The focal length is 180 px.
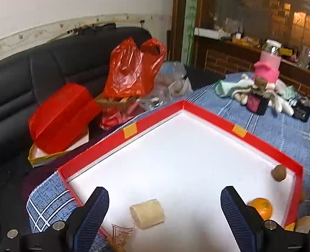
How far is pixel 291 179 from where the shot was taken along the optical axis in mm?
220

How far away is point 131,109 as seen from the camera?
0.828 metres

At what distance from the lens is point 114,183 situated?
0.212m

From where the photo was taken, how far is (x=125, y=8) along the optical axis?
4.123 ft

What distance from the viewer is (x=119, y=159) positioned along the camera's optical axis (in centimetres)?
24.7

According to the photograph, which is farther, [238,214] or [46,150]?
[46,150]

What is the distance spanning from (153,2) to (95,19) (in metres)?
0.647

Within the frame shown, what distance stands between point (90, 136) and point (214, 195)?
692 millimetres

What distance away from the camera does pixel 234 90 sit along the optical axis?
0.426 meters

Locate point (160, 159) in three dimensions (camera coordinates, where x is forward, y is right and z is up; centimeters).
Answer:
(25.1, 0.8, -4.7)

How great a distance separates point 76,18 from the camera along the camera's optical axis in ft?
3.312

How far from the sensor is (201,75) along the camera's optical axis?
1211 millimetres

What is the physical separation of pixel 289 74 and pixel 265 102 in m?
0.889

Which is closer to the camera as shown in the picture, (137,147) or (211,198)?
(211,198)

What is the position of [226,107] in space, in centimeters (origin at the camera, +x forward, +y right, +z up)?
(39.6, 16.7, 4.4)

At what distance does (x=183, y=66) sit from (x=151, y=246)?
44.08 inches

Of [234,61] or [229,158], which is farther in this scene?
[234,61]
